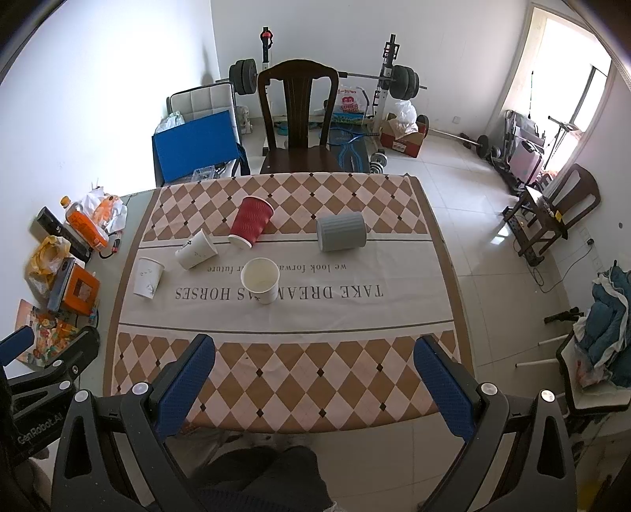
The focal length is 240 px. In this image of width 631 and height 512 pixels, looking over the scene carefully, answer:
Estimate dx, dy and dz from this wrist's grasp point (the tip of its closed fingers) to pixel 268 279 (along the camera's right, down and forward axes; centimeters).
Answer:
(-8.6, -1.5, 32.7)

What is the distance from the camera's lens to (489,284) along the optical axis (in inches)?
53.43

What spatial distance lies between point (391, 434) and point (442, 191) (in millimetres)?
1818

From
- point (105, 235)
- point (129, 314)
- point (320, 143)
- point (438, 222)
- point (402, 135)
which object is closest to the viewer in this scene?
point (129, 314)

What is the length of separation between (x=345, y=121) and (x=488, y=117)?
1898mm

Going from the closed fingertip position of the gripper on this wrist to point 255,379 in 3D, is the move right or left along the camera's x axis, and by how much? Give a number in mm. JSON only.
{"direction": "left", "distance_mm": 117}

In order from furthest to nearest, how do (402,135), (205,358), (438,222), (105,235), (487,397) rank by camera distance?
(402,135) > (438,222) > (105,235) > (205,358) > (487,397)

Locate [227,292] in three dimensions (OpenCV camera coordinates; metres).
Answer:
(-0.195, 0.056, 0.530)

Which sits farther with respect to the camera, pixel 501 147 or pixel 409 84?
pixel 501 147

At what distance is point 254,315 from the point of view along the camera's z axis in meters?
0.506

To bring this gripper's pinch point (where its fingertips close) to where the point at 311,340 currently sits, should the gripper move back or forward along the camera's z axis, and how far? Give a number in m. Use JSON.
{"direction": "forward", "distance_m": 0.355}

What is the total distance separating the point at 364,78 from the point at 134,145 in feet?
6.539

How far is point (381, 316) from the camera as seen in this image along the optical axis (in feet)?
1.679

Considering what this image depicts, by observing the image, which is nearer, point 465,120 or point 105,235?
point 105,235

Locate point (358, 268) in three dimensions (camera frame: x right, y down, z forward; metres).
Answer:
(0.107, 0.000, 0.568)

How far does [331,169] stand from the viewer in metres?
1.232

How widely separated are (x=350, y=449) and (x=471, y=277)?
50.13 inches

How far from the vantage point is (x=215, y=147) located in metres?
1.111

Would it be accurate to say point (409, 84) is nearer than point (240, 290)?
No

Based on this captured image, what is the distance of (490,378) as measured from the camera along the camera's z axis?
104.8 centimetres

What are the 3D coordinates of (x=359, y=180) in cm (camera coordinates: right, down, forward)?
(14.3, -27.2, 71.6)

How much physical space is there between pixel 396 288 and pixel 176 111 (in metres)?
1.490

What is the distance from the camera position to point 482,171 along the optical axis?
6.588ft

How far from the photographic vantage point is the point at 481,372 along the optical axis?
1.071 meters

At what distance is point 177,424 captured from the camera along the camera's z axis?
0.069 meters

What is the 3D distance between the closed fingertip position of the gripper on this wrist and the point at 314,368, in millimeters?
366

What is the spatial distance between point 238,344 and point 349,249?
0.339 meters
